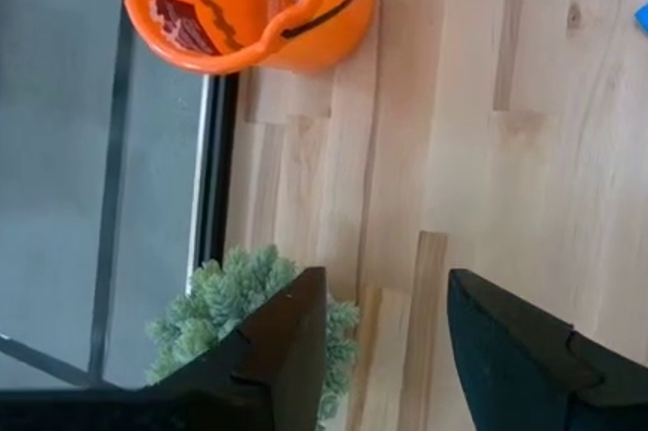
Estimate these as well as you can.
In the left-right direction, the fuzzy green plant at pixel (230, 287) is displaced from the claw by 83 millimeters left.
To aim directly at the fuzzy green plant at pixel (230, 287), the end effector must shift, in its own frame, down.
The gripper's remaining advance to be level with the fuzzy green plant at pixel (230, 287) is 177 millimeters.
